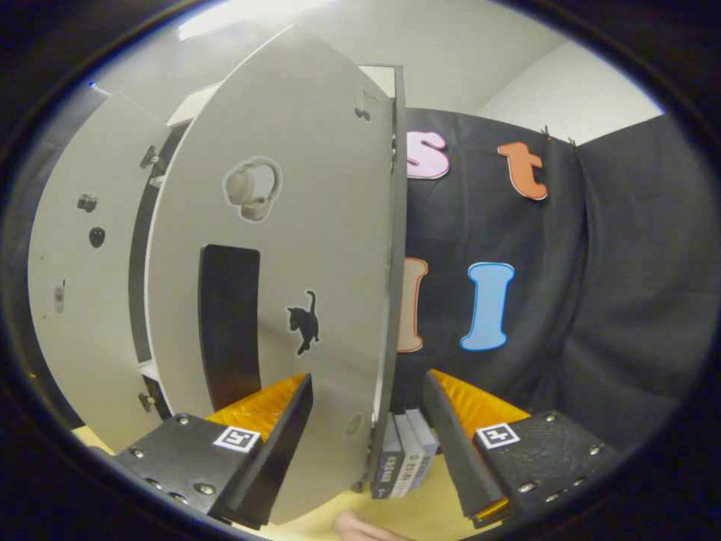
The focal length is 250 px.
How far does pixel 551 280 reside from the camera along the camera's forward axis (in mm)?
634

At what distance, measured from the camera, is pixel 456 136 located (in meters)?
0.708

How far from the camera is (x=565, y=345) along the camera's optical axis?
0.619 meters

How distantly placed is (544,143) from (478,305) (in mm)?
862

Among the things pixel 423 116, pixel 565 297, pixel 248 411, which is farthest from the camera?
pixel 423 116

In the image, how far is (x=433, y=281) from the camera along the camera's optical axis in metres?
0.683

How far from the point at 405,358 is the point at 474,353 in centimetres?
23.0

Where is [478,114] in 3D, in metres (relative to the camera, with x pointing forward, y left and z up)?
(1.417, -0.971, 1.490)

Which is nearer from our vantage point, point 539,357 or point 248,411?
point 248,411

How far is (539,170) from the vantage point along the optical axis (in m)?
0.659

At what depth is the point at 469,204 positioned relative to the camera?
68.6cm

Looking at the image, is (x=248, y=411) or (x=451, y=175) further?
(x=451, y=175)

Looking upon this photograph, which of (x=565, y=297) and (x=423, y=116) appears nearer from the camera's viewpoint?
(x=565, y=297)

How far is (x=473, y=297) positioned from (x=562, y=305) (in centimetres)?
38.6

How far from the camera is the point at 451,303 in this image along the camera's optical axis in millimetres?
677

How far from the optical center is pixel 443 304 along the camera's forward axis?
2.228 ft

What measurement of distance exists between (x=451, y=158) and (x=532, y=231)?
1.308ft

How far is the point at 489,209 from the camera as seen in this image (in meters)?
0.678

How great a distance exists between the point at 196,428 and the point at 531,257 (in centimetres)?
88.4

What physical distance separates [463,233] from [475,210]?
101 mm

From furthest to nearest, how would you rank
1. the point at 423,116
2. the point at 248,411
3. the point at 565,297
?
the point at 423,116 → the point at 565,297 → the point at 248,411

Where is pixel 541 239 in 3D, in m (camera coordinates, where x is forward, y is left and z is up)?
(0.655, -0.628, 0.128)

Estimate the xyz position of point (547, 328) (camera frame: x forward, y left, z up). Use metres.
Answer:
(0.633, -0.655, -0.228)
